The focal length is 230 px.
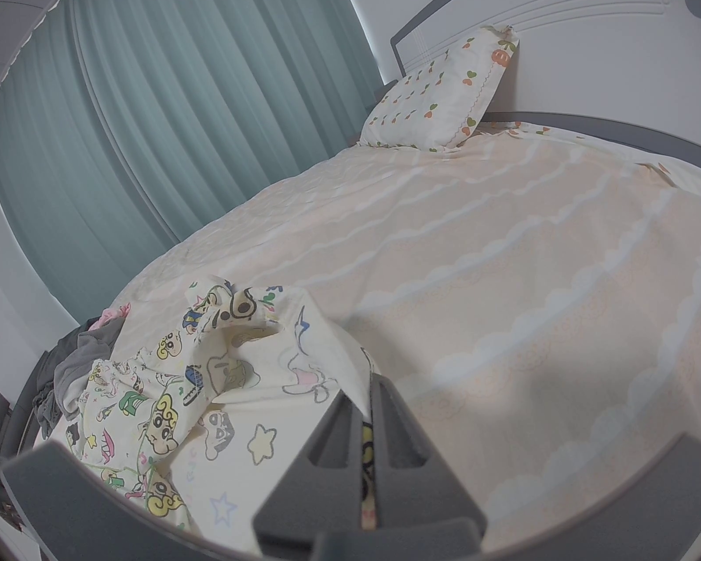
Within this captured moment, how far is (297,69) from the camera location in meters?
0.977

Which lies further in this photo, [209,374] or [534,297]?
[209,374]

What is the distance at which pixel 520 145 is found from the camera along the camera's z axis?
30.3 cm

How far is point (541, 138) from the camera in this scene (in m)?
0.277

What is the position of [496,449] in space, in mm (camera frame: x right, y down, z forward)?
(69, 83, 83)

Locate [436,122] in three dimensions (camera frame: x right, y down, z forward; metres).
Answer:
(0.195, -0.355, 0.420)

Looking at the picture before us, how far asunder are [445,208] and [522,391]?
217 mm

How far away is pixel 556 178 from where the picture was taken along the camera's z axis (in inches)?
8.01

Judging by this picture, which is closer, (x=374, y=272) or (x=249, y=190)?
(x=374, y=272)

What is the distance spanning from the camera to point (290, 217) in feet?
1.583

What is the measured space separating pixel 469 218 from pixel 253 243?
0.404 metres

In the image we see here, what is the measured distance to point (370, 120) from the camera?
0.804 meters

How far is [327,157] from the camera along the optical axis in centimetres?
132.0

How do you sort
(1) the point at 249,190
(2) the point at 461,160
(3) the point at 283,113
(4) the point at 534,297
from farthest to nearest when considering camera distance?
(1) the point at 249,190, (3) the point at 283,113, (2) the point at 461,160, (4) the point at 534,297

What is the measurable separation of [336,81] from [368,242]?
1.411 meters

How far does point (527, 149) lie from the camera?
11.23 inches

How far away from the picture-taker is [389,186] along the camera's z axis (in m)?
0.366

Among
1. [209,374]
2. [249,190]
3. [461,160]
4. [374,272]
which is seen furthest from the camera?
[249,190]

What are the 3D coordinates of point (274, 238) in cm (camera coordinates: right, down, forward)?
(-14.2, -7.7, 40.5)

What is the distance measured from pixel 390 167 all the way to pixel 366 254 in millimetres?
312

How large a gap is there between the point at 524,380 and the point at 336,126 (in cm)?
154.5

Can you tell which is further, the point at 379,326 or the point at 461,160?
the point at 461,160

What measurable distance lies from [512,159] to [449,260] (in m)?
0.268
